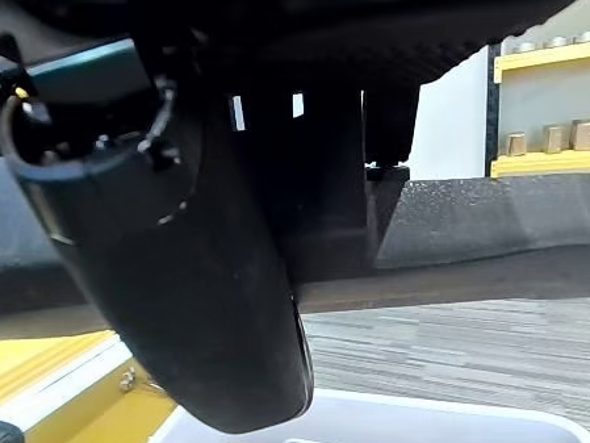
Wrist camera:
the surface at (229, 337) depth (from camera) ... 7.2 cm
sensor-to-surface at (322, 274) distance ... 8.3 cm
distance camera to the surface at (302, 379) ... 9.1 cm
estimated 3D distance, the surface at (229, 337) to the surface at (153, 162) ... 3.5 cm
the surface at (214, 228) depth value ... 6.1 cm
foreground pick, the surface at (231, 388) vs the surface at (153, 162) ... The surface at (153, 162)
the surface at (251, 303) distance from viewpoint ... 7.1 cm
